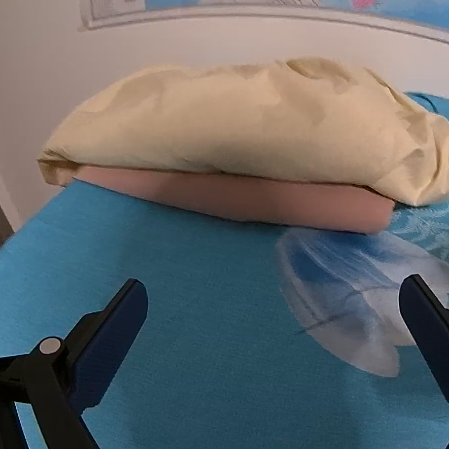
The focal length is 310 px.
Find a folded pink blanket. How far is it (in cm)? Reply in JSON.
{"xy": [250, 199], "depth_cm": 22.8}
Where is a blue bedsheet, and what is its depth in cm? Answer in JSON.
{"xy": [195, 351], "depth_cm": 15.2}
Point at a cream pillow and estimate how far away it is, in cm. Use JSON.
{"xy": [250, 128], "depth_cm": 21.7}
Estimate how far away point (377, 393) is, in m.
0.13
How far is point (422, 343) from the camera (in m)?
0.08
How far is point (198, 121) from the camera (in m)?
0.22
